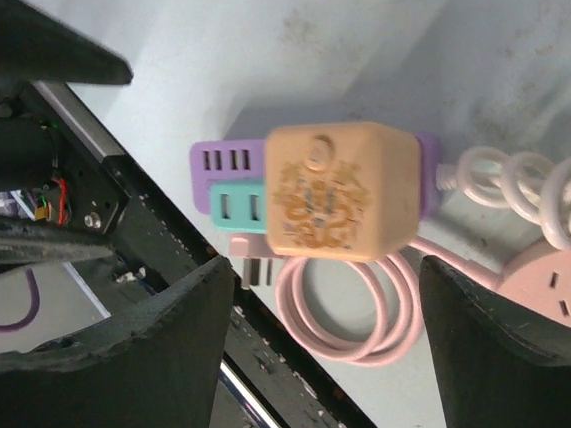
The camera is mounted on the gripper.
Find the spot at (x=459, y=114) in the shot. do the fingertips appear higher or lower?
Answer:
Lower.
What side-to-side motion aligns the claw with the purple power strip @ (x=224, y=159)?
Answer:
6.4 cm to the left.
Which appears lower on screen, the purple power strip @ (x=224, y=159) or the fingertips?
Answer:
The fingertips.
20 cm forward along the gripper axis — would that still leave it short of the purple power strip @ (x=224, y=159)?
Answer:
No.
